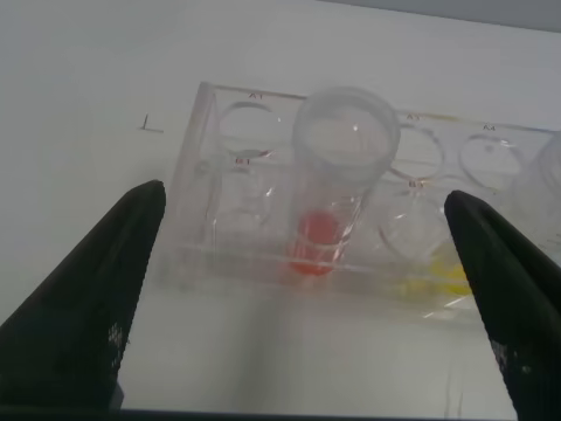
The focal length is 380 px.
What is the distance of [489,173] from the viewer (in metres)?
0.250

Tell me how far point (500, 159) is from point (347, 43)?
5.64 inches

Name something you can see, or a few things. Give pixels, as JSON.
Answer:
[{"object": "clear rack", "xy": [251, 253]}]

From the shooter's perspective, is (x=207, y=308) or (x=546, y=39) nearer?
(x=207, y=308)

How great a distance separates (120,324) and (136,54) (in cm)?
25.1

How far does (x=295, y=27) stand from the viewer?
30.7 centimetres

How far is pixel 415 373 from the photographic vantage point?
0.193m

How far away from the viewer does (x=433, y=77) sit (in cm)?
29.0

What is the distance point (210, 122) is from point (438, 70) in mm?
179

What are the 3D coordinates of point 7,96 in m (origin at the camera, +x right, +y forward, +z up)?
(-0.188, 0.256, 0.079)

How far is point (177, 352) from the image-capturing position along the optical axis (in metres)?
0.190

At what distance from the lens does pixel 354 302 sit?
0.207 metres

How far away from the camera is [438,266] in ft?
0.693

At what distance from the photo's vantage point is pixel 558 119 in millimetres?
279

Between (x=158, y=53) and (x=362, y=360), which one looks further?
(x=158, y=53)

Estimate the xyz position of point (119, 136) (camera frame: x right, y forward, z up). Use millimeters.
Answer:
(-106, 247, 49)

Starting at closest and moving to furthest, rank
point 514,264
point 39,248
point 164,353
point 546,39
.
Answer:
point 514,264, point 164,353, point 39,248, point 546,39

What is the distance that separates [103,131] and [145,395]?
165 millimetres
